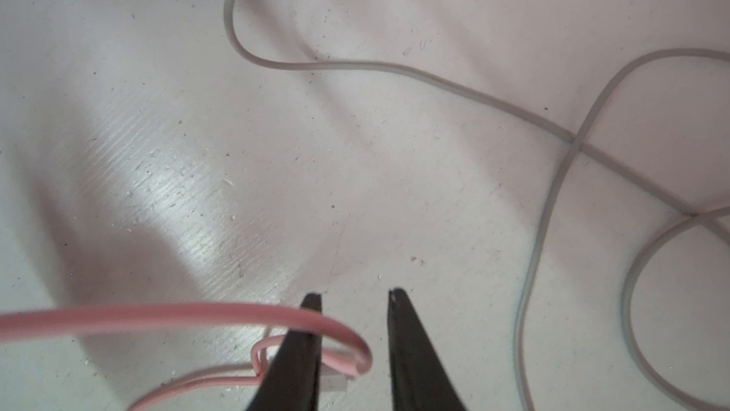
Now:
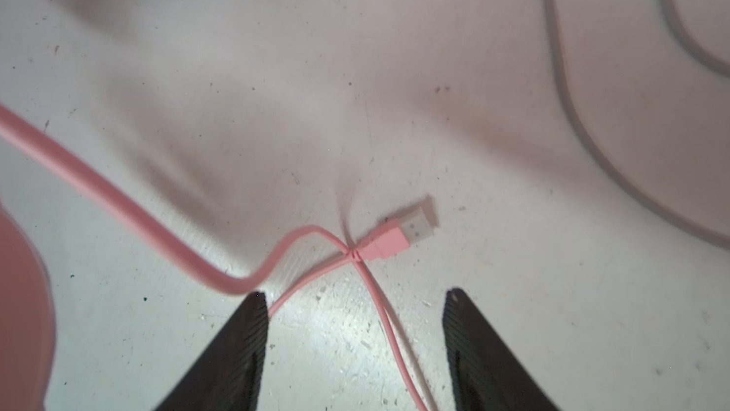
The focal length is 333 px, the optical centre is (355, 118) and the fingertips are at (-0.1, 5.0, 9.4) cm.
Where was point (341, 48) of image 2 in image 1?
[337, 166]
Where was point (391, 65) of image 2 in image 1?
[380, 211]
